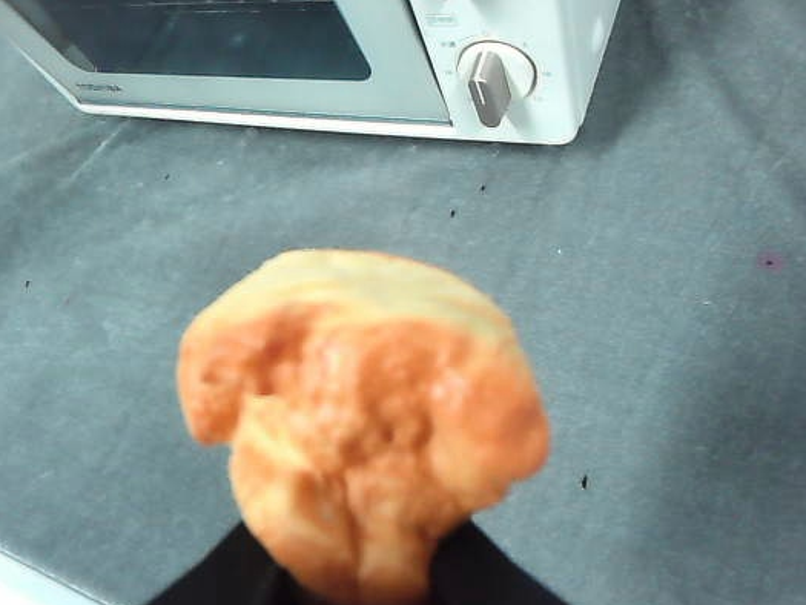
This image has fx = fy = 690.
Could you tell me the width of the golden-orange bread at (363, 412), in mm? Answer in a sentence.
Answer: The physical width of the golden-orange bread at (363, 412) comes out to 45 millimeters.
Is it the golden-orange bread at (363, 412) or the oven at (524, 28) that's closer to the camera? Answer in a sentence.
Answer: Looking at the golden-orange bread at (363, 412) and the oven at (524, 28), what sits nearer the lens is the golden-orange bread.
